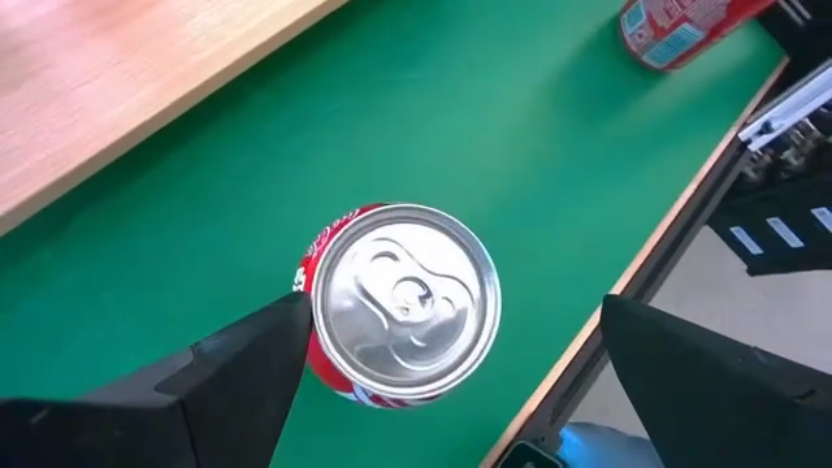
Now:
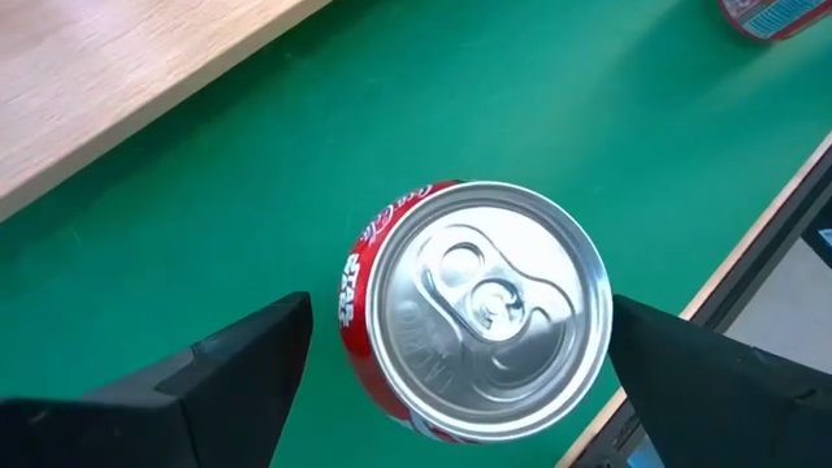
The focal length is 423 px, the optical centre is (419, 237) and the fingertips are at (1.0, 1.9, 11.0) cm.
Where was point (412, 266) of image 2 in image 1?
[346, 271]
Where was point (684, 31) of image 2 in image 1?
[597, 63]
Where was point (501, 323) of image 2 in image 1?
[415, 310]
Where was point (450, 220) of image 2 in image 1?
[375, 235]
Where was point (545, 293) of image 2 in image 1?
[450, 285]
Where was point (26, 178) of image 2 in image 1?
[12, 207]
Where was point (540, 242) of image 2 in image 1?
[445, 248]
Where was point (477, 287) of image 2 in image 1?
[396, 285]
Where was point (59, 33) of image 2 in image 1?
[35, 79]
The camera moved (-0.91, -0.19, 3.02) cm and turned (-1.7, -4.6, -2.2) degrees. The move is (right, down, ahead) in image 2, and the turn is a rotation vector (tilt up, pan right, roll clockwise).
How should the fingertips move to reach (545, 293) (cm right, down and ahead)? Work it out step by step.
Same point in image 1: (450, 285)
Lens distortion: small
Without the rotation = (450, 285) rotated by (1.7, 4.6, 2.2) degrees = (483, 275)
Disparity in x = 483 - 545 = -62 px
Pixels from centre = 483 - 419 = 64 px
Depth = (focal length · move right - pixels from centre · move ahead) / disparity = (423 · (-0.91) - 64 · 3.02) / (-62) = (-384.93 - 193.28) / (-62) = -578.21 / (-62) = 9.3 cm
Right of the camera = (x - centre x) · depth / focal length = (545 - 419) · 9.3 / 423 = 2.8 cm
Down from the camera = (y - centre y) · depth / focal length = (293 - 237) · 9.3 / 423 = 1.2 cm
From the fingertips = (right, down, depth) - fingertips = (2.8, 1.2, 9.3) - (1.0, 1.9, 11.0) = (1.8, -0.7, -1.7) cm
If I closed now, would that point be between the fingertips? maybe
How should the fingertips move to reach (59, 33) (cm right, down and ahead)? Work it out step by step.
Same point in image 1: (35, 79)
Lens distortion: small
Without the rotation = (35, 79) rotated by (1.7, 4.6, 2.2) degrees = (95, 62)
Disparity in x = 95 - 59 = 36 px
Pixels from centre = 95 - 419 = -324 px
Depth = (focal length · move right - pixels from centre · move ahead) / disparity = (423 · (-0.91) - (-324) · 3.02) / 36 = (-384.93 - (-978.48)) / 36 = 593.55 / 36 = 16.5 cm
Right of the camera ≈ -14.3 cm
Down from the camera ≈ -8.1 cm
From the fingertips = (right, down, depth) - fingertips = (-14.3, -8.1, 16.5) - (1.0, 1.9, 11.0) = (-15.3, -10.0, 5.5) cm
If I closed now, would that point be between the fingertips? no
